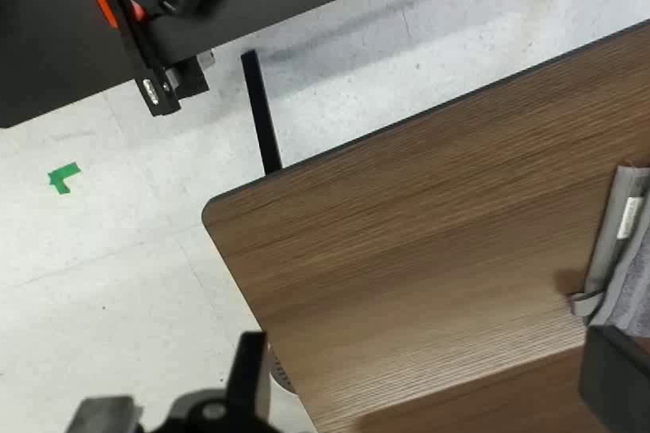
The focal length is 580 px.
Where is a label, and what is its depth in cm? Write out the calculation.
Location: (635, 203)
Edge pixels: (620, 239), (636, 197)
Size in the image = sqrt((636 - 620)^2 + (239 - 197)^2) = 45 px
True size ≈ 4.1 cm
Depth = focal length * true size / size in the image = 580 * 4.1 / 45 = 52.8 cm
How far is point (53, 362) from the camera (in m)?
1.592
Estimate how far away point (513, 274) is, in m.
0.580
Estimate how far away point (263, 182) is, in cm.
54.5
